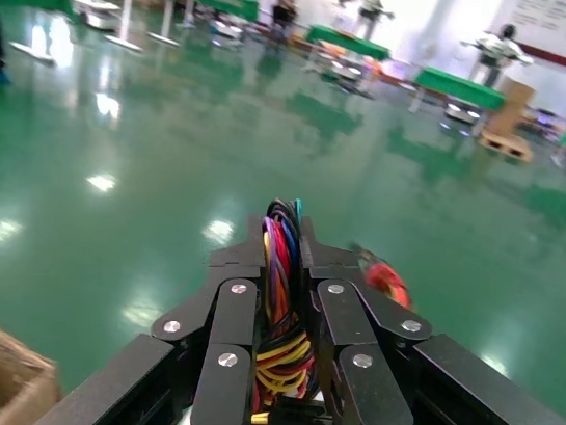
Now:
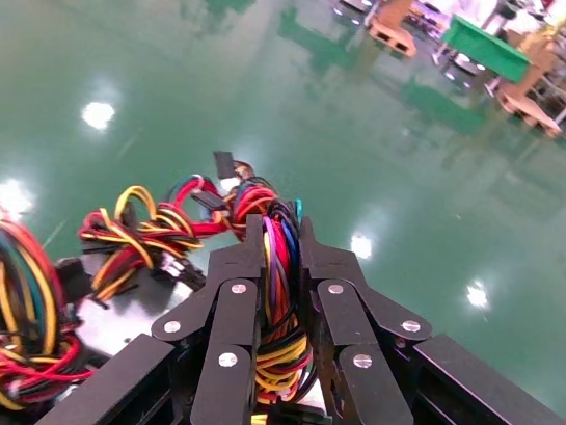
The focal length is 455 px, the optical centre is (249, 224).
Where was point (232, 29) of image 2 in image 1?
[342, 149]
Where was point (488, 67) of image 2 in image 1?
out of view
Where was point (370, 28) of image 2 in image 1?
[480, 138]
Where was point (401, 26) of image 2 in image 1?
[514, 133]
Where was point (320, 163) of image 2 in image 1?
[438, 270]
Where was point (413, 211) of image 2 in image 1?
[548, 318]
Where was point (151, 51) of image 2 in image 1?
[274, 175]
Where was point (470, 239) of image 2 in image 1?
out of view
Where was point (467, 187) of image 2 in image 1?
out of view
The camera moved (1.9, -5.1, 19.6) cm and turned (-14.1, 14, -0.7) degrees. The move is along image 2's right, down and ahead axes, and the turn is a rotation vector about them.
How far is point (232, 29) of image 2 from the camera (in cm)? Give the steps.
In image 1: (342, 149)
Lens distortion: small
Corrected for the turn = (342, 149) rotated by (14.1, -14, 0.7) degrees = (233, 30)
Disparity in x = 233 − 232 = 1 px, too small to triangulate
Estimated depth ≈ 352.2 cm
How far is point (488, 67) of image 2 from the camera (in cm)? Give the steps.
In image 1: out of view, so can't triangulate
Estimated depth ≈ 592.3 cm
